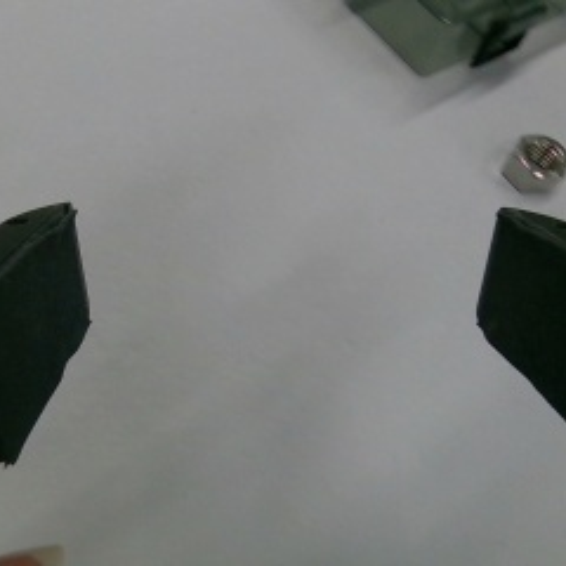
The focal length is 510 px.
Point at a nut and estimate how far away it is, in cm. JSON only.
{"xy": [536, 163], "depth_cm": 20.3}
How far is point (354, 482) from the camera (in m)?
0.157
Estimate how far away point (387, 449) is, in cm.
16.2
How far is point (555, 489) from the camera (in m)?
0.159
